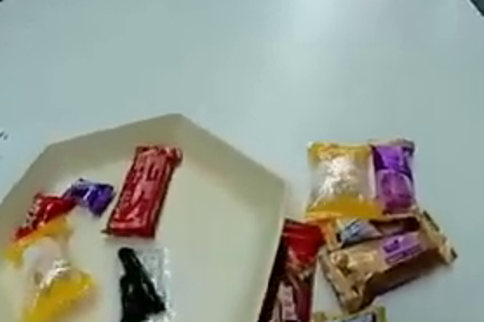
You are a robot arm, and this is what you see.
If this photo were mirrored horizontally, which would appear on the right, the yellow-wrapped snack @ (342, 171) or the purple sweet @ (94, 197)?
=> The purple sweet.
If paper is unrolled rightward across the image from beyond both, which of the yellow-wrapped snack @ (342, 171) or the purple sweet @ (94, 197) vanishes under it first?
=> The purple sweet.
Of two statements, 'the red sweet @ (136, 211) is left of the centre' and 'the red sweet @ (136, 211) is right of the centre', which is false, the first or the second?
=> The second.
